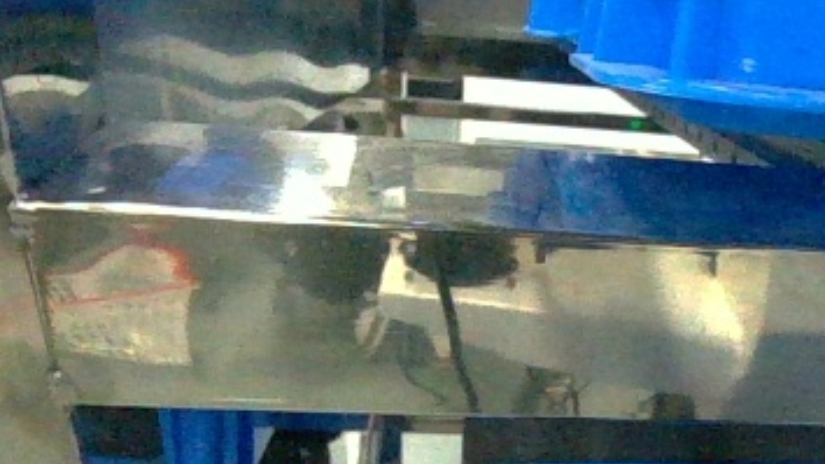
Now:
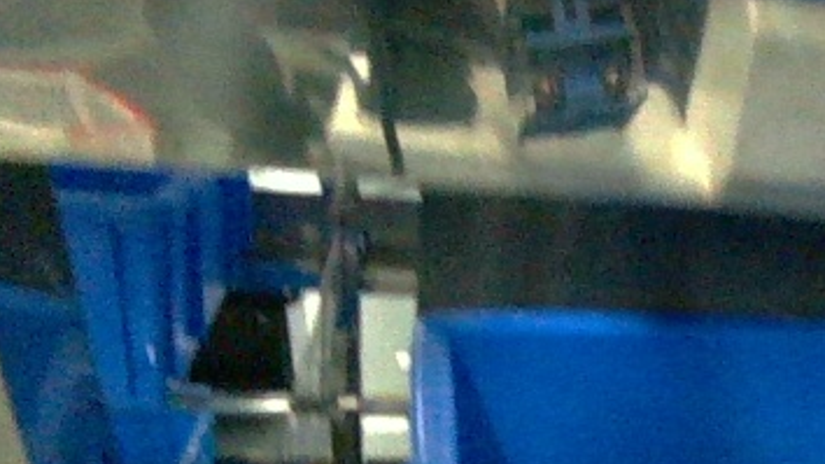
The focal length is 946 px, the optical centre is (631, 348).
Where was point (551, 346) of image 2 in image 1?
out of view
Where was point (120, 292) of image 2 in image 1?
[176, 442]
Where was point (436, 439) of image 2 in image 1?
out of view
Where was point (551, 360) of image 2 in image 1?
out of view
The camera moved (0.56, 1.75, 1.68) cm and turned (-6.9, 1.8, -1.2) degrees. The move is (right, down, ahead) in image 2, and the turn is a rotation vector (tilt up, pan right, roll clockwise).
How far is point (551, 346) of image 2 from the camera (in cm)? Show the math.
In image 1: out of view, so can't triangulate
Estimated depth: about 48.7 cm
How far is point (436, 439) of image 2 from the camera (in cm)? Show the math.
In image 1: out of view, so can't triangulate
Estimated depth: about 39.7 cm
